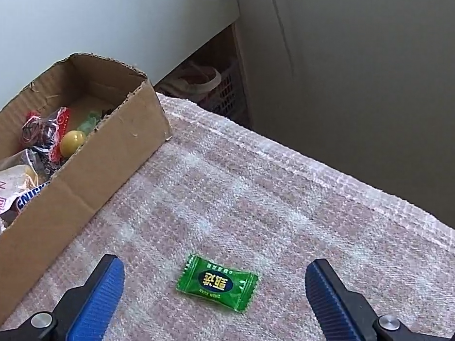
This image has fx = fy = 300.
proximity winner the small yellow-green sweet wrapper vs the cardboard box at <84, 83>	The small yellow-green sweet wrapper
the small yellow-green sweet wrapper measured width	0.023m
